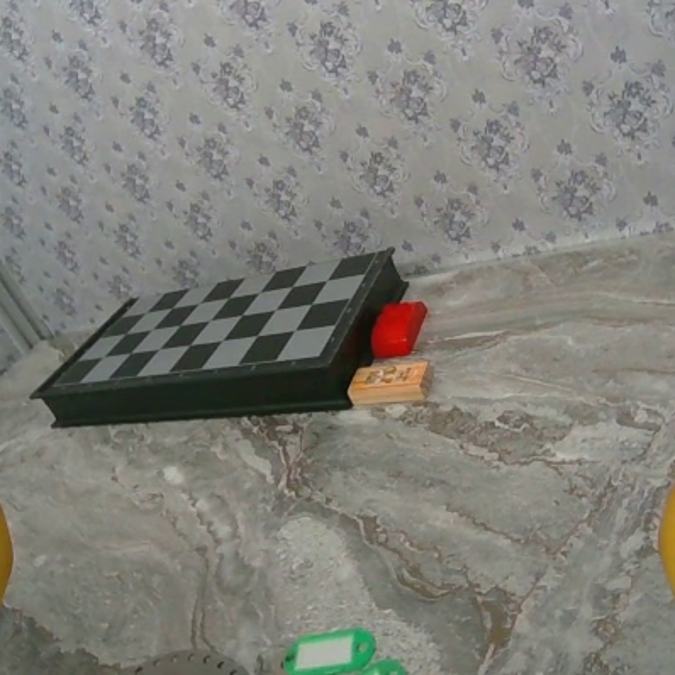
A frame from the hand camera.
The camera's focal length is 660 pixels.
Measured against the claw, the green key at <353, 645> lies right.
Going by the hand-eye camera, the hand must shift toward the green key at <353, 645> down.
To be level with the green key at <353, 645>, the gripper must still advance 15 centimetres.
